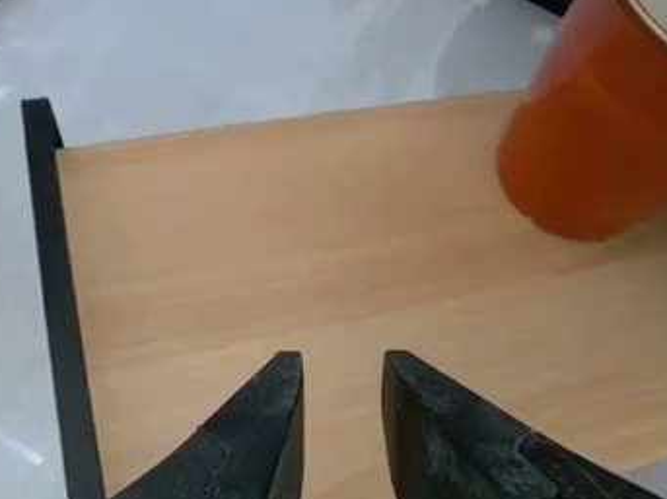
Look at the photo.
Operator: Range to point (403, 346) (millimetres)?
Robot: 279
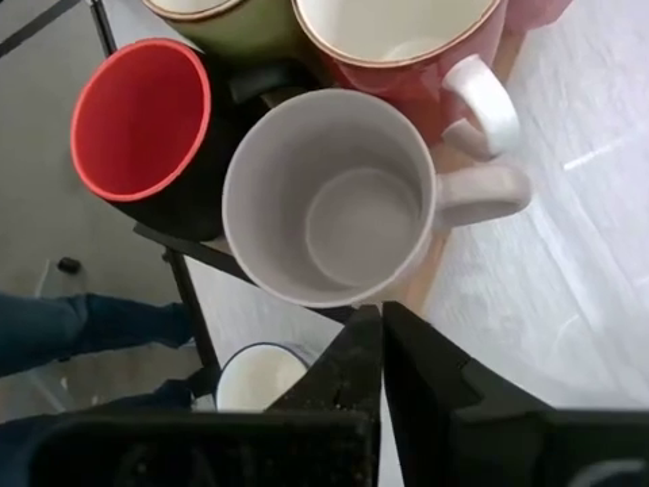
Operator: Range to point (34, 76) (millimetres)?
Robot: 1731
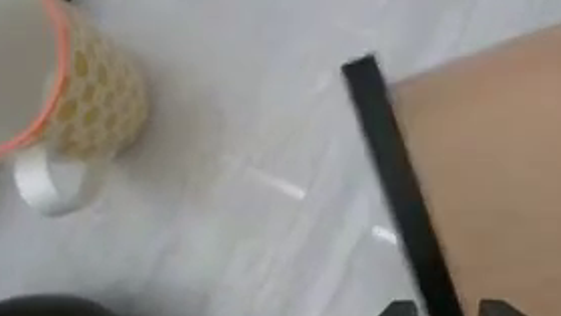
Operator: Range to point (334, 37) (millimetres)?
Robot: 382
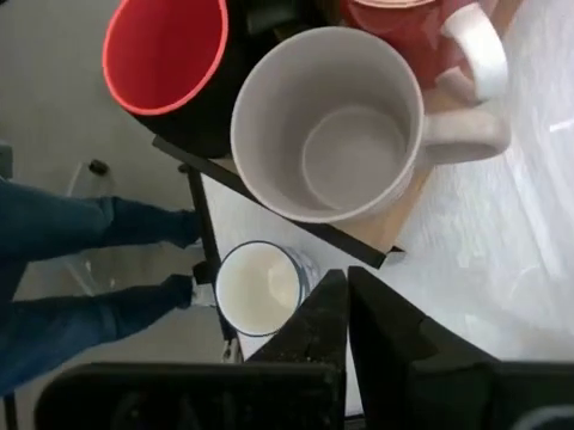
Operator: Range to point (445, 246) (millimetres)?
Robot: 390
